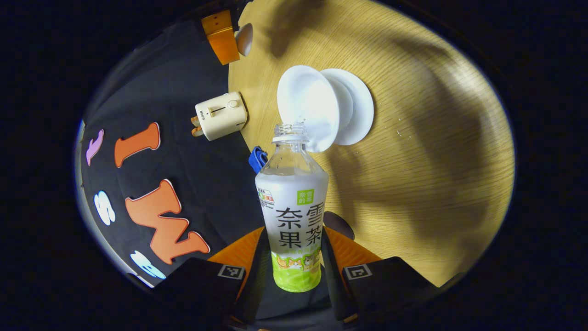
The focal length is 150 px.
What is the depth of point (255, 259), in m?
0.084
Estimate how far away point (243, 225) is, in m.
0.535
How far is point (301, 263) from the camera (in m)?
0.108
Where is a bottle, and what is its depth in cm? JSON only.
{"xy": [292, 178], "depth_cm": 9.8}
